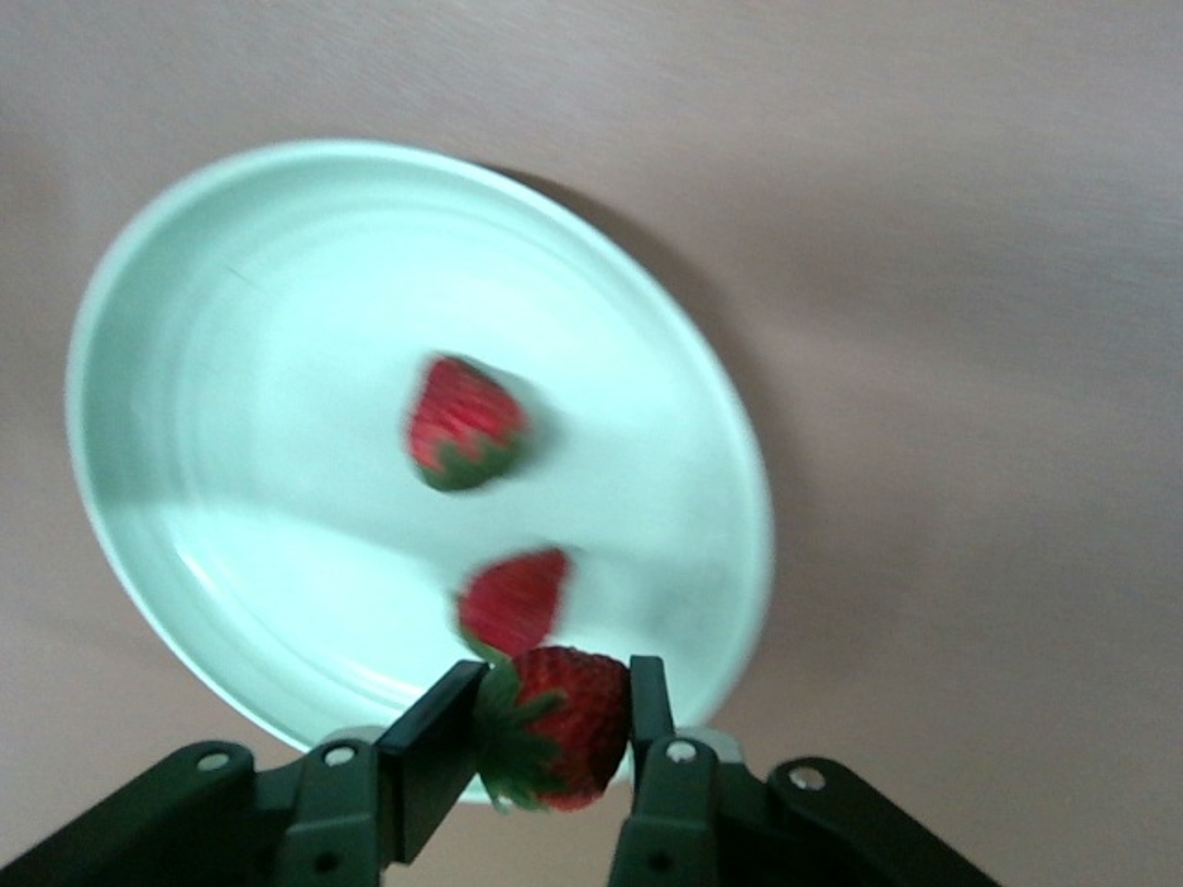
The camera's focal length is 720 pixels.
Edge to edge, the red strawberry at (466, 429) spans 2.9 cm.
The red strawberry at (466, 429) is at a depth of 17.6 cm.
